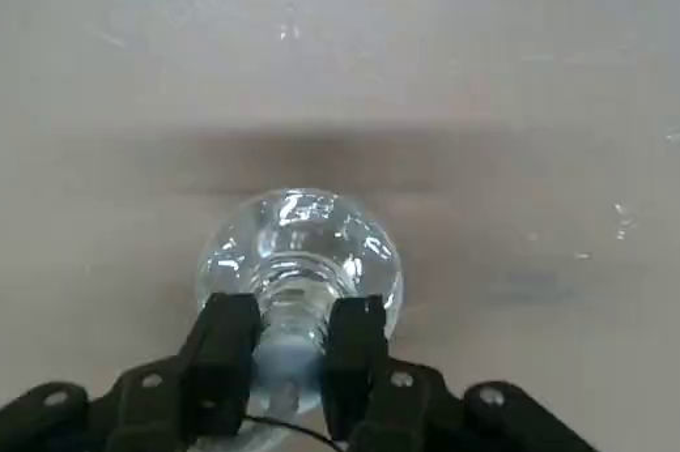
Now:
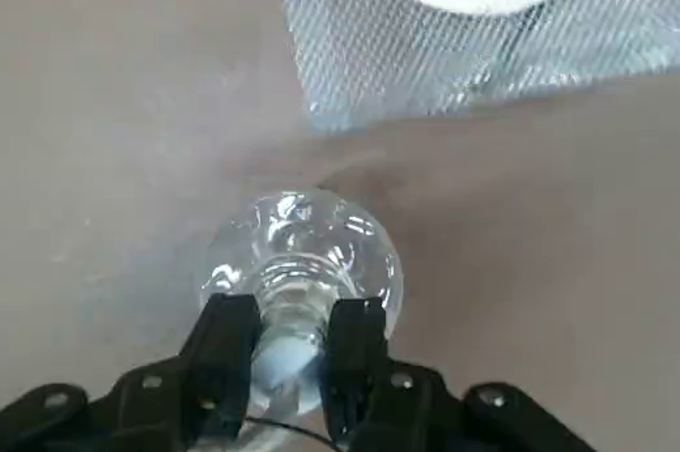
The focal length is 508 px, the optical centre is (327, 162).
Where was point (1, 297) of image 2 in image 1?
out of view
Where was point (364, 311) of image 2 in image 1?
on the gripper
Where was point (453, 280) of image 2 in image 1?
out of view
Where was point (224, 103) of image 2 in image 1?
out of view
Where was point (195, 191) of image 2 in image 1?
out of view
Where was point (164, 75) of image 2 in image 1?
out of view
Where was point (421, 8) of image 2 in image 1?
out of view
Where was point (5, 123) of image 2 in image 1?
out of view
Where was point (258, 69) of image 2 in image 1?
out of view
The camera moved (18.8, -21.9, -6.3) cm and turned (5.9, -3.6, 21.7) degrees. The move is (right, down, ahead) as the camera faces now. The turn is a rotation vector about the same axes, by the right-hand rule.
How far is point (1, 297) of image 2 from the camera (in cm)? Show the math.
Match in image 1: out of view, so can't triangulate
Estimated depth: about 28.1 cm
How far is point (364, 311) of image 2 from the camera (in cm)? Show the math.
Match in image 1: it moves with the camera, so can't triangulate
Estimated depth: about 13.1 cm
